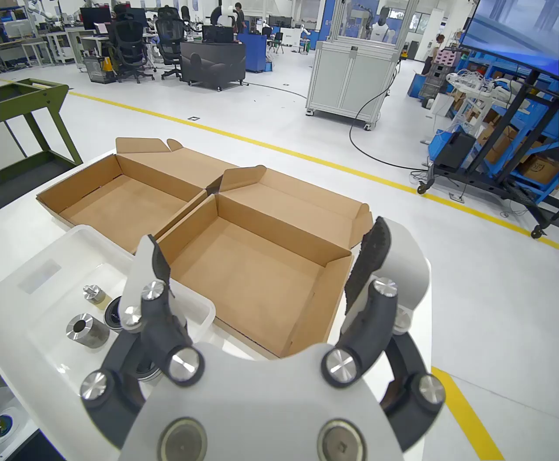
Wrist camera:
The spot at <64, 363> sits 29.1 cm from the camera.
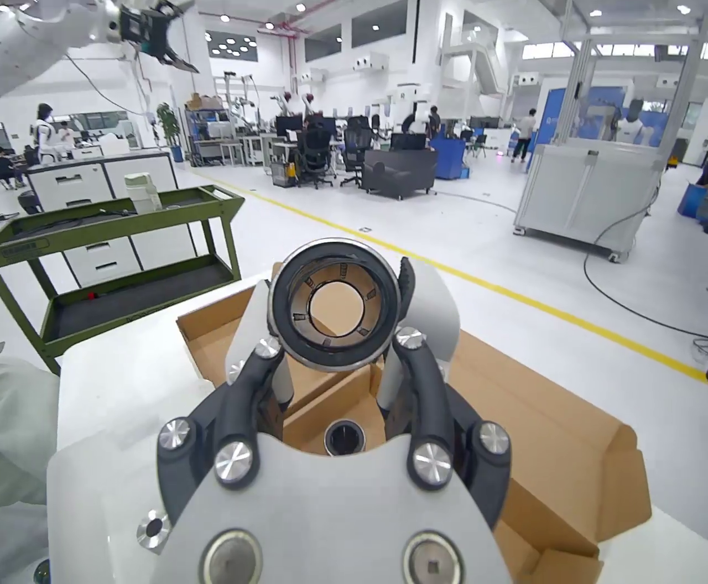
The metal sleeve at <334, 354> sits 10.8 cm from the camera.
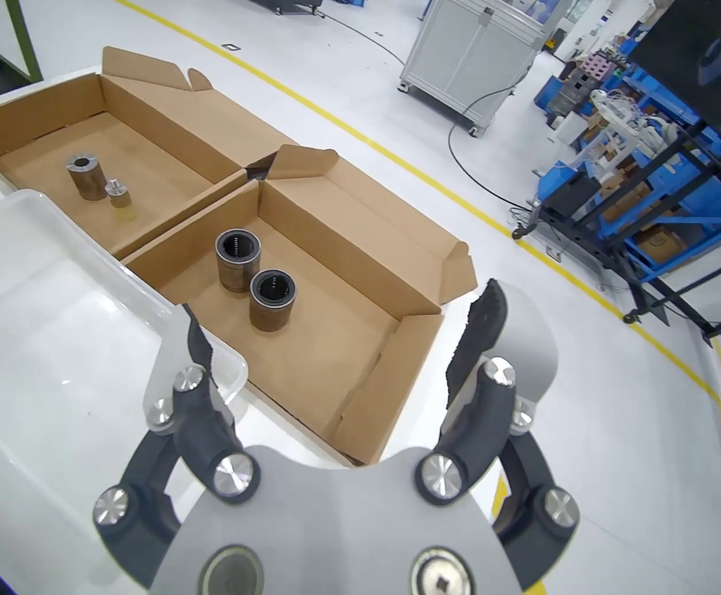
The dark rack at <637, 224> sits 178.4 cm from the camera.
